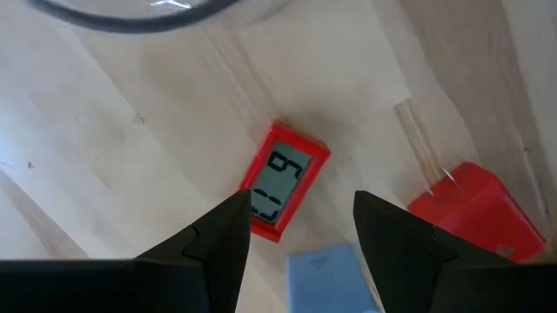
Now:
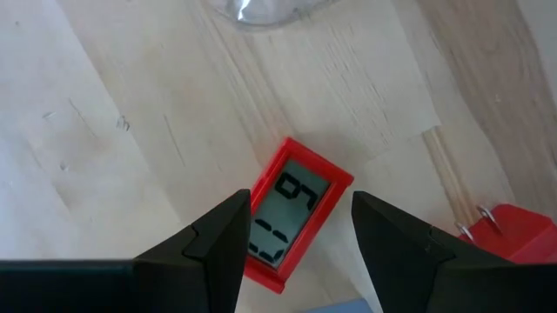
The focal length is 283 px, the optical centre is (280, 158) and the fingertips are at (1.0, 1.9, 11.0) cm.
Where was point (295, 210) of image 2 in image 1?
[285, 180]
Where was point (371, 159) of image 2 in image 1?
[349, 131]
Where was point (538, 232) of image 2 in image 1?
[485, 186]
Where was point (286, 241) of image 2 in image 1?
[280, 204]
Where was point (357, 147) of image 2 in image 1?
[336, 122]
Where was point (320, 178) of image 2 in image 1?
[304, 154]
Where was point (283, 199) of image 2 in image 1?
[274, 172]
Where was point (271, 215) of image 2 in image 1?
[265, 185]
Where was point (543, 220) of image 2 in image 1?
[490, 176]
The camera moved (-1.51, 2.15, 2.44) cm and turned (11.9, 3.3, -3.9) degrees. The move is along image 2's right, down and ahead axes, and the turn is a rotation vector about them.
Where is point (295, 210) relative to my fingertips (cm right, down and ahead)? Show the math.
Same point in image 1: (285, 180)
Lens distortion: small
Corrected for the turn = (285, 180) rotated by (-11.9, -3.3, 3.9) degrees = (265, 241)
Shift in y = 241 − 210 = 31 px
Pixels from centre = 241 − 158 = 83 px
Depth = (focal length × move down − pixels from centre × move ahead) / shift = (283 × 2.15 − 83 × 2.44) / 31 = (608.45 − 202.52) / 31 = 405.93 / 31 = 13.1 cm
Right of the camera = (x − centre x) × depth / focal length = (295 − 280) × 13.1 / 283 = 0.7 cm
Down from the camera = (y − centre y) × depth / focal length = (210 − 158) × 13.1 / 283 = 2.4 cm
From the fingertips = (right, down, depth) − fingertips = (0.7, 2.4, 13.1) − (1.0, 1.9, 11.0) = (-0.3, 0.5, 2.1) cm
If I closed now, would that point be between the fingertips? no
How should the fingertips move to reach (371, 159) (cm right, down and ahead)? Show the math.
Same point in image 1: (349, 131)
Lens distortion: small
Corrected for the turn = (349, 131) rotated by (-11.9, -3.3, 3.9) degrees = (332, 194)
Shift in x = 332 − 371 = -39 px
Pixels from centre = 332 − 280 = 52 px
Depth = (focal length × move right − pixels from centre × move ahead) / shift = (283 × (-1.51) − 52 × 2.44) / (-39) = (-427.33 − 126.88) / (-39) = -554.21 / (-39) = 14.2 cm
Right of the camera = (x − centre x) × depth / focal length = (371 − 280) × 14.2 / 283 = 4.6 cm
Down from the camera = (y − centre y) × depth / focal length = (159 − 158) × 14.2 / 283 = 0.1 cm
From the fingertips = (right, down, depth) − fingertips = (4.6, 0.1, 14.2) − (1.0, 1.9, 11.0) = (3.6, -1.8, 3.2) cm
If I closed now, would that point be between the fingertips? no
